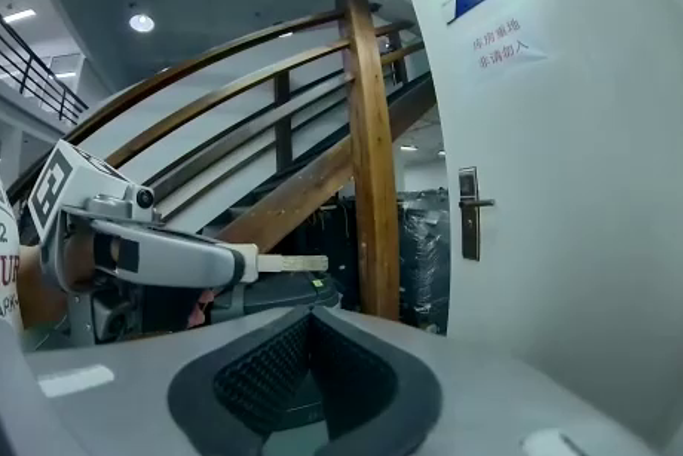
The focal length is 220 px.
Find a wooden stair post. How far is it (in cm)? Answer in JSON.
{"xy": [371, 144], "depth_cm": 108.0}
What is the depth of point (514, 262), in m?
0.59
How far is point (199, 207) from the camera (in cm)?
204.5
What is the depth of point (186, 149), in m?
1.95
